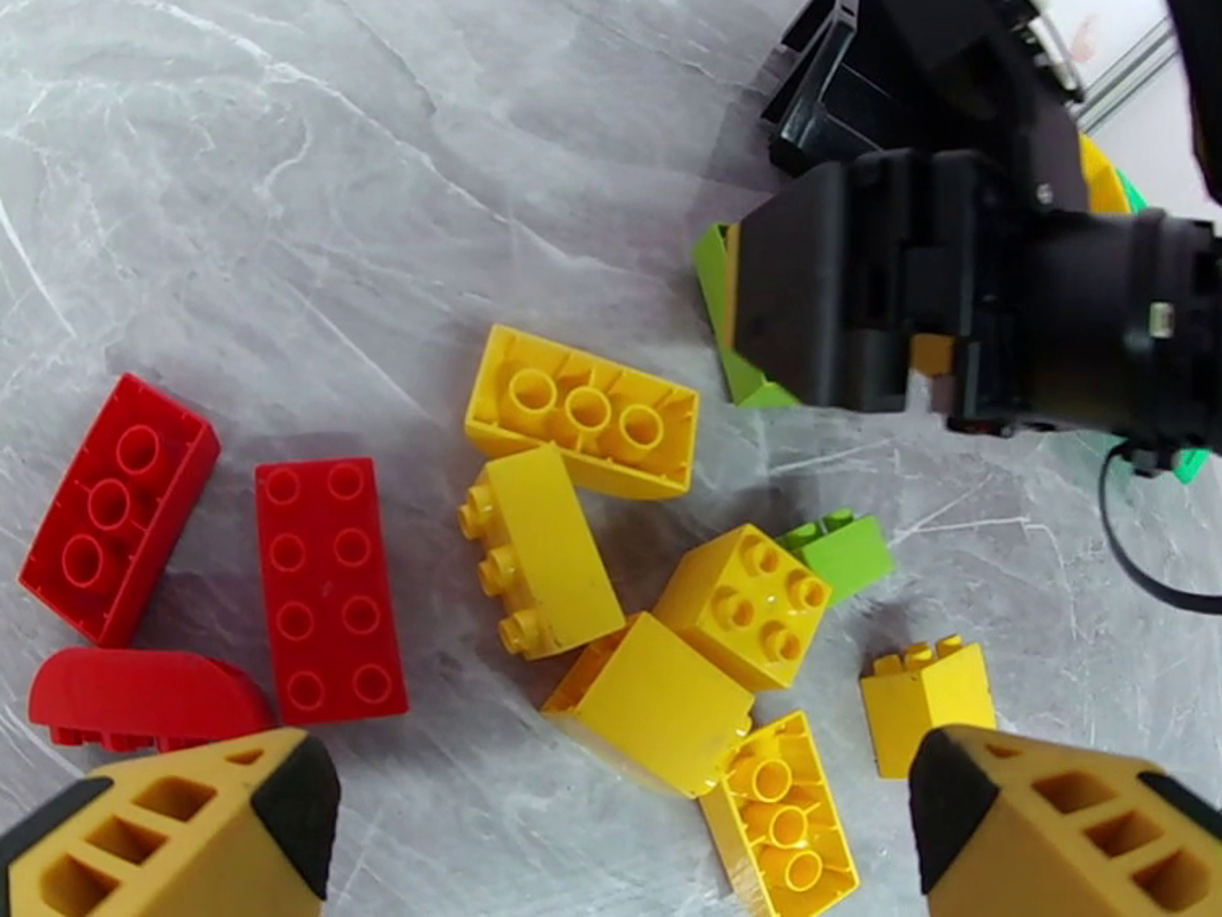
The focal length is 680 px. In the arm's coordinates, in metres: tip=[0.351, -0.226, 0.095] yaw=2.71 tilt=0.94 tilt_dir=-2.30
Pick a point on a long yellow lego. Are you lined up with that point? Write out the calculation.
Long yellow lego: pixel (522, 511)
Going straight down, the gripper lands at: (512, 745)
Gap right in the picture ≈ -0.006 m
Gap up in the picture ≈ 0.057 m
Picture right, in the arm's axes = (cos(yaw), sin(yaw)) = (cos(2.71), sin(2.71)) = (-0.908, 0.418)
Picture up, in the arm's axes = (-sin(yaw), cos(yaw)) = (-0.418, -0.908)
Move = gap right × picture right + gap up × picture up = -0.006 × (-0.908, 0.418) + 0.057 × (-0.418, -0.908) = (-0.018, -0.054) m
Goal = tip + move = (0.351, -0.226) + (-0.018, -0.054) = (0.333, -0.280) m
Distance to move = √((-0.018)² + (-0.054)²) = 0.057 m
Lined up (within 0.02 m)? 0.057 ≥ 0.02, so no
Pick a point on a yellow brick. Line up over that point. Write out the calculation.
Yellow brick: pixel (742, 600)
Going straight down, the gripper lands at: (512, 745)
Gap right in the picture ≈ 0.046 m
Gap up in the picture ≈ 0.037 m
Picture right, in the arm's axes = (cos(yaw), sin(yaw)) = (cos(2.71), sin(2.71)) = (-0.908, 0.418)
Picture up, in the arm's axes = (-sin(yaw), cos(yaw)) = (-0.418, -0.908)
Move = gap right × picture right + gap up × picture up = 0.046 × (-0.908, 0.418) + 0.037 × (-0.418, -0.908) = (-0.057, -0.014) m
Goal = tip + move = (0.351, -0.226) + (-0.057, -0.014) = (0.294, -0.240) m
Distance to move = √((-0.057)² + (-0.014)²) = 0.059 m
Already lined up (within 0.02 m)? 0.059 ≥ 0.02, so no
